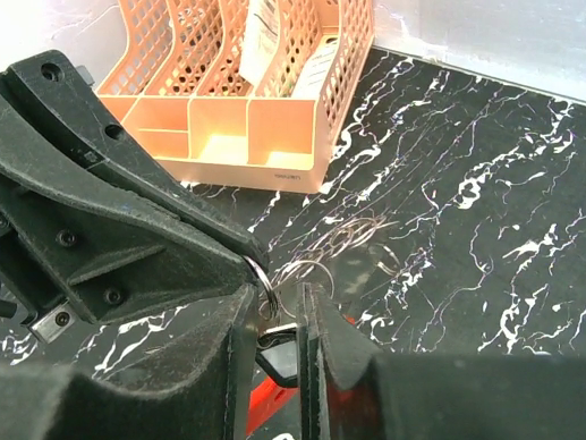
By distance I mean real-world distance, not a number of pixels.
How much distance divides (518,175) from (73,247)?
0.450 metres

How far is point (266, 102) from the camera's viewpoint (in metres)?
0.514

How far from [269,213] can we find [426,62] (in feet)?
1.035

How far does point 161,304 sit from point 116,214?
0.139ft

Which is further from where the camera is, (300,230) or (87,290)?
(300,230)

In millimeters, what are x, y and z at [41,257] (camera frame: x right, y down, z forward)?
(-93, 14, 166)

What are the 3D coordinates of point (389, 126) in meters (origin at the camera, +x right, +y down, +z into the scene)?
(0.122, -0.117, 0.566)

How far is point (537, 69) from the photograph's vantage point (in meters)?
0.547

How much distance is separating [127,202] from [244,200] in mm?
396

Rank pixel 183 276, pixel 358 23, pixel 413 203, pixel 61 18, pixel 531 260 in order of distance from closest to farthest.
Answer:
1. pixel 183 276
2. pixel 531 260
3. pixel 413 203
4. pixel 358 23
5. pixel 61 18

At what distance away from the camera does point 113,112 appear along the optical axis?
23.68 inches

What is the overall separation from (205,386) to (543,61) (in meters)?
0.610

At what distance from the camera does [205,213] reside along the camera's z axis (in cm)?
15.8

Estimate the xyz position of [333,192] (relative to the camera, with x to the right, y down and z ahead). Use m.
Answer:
(0.048, -0.032, 0.522)

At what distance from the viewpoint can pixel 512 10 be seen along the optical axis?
0.528 m

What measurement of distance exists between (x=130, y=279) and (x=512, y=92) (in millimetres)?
534

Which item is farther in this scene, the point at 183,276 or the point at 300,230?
the point at 300,230

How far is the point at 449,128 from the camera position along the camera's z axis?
540 mm

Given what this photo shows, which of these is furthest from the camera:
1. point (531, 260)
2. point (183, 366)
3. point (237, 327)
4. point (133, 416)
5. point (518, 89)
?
point (518, 89)

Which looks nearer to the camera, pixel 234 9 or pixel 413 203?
pixel 413 203

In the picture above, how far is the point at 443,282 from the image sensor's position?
422mm

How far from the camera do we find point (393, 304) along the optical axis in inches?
16.57

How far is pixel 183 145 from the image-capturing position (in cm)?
57.0
